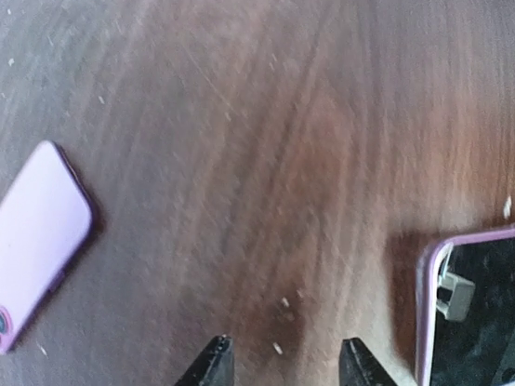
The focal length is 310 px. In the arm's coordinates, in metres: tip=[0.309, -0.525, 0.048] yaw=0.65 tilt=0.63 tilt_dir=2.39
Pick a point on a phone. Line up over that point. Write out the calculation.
Phone: pixel (40, 223)
Going straight down, the gripper lands at: (296, 328)
Error right in the image: about -0.145 m
Error up in the image: about 0.042 m
Image right, in the arm's axes = (cos(yaw), sin(yaw)) = (cos(0.65), sin(0.65)) = (0.796, 0.605)
Image up, in the arm's axes = (-sin(yaw), cos(yaw)) = (-0.605, 0.796)
Move = error right * image right + error up * image up = -0.145 * (0.796, 0.605) + 0.042 * (-0.605, 0.796) = (-0.141, -0.054) m
New position = tip + move = (0.309, -0.525) + (-0.141, -0.054) = (0.168, -0.579) m
Length of the move = sqrt((-0.141)^2 + (-0.054)^2) = 0.151 m
Lined up already (within 0.02 m)? 0.151 >= 0.02, so no
